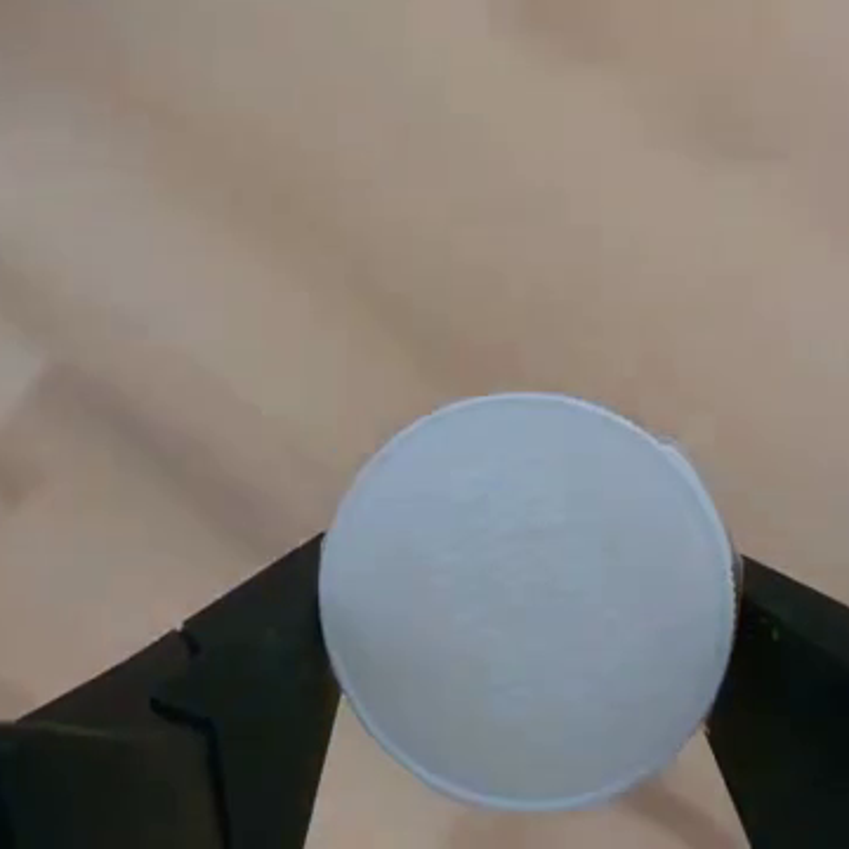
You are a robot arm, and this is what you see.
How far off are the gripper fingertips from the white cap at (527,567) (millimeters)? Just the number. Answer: 24
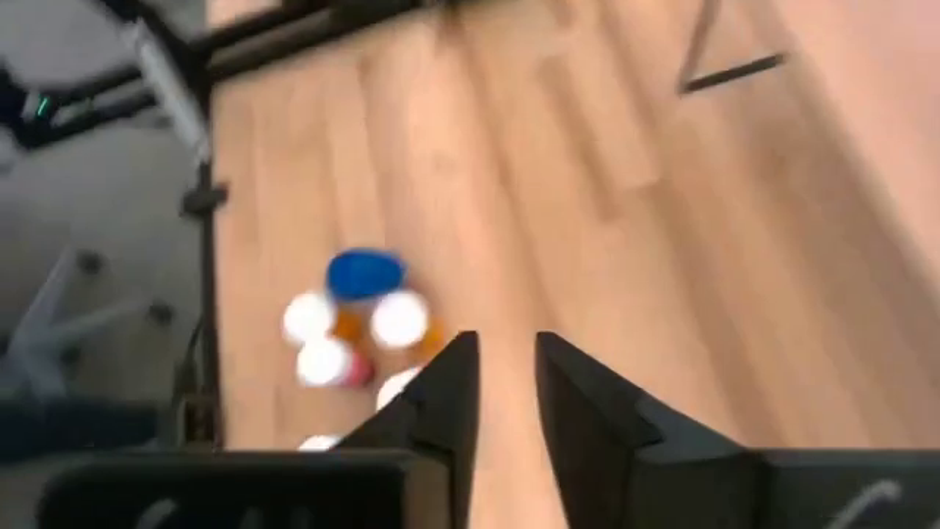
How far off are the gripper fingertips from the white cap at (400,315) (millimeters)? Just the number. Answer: 286
